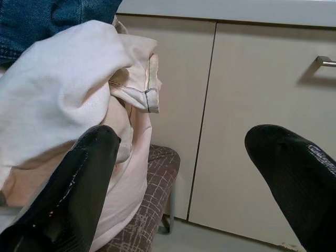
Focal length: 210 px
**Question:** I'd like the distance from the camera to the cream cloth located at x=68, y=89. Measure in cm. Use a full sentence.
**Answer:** The cream cloth located at x=68, y=89 appears at a camera distance of 15.7 cm.

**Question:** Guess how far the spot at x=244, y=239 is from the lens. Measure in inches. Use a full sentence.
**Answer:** The camera sees the spot at x=244, y=239 at a depth of 31.5 in.

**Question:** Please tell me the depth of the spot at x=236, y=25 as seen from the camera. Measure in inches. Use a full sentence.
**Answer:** From the lens, the spot at x=236, y=25 is about 15.4 in away.

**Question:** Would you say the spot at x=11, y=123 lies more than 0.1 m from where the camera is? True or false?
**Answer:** true

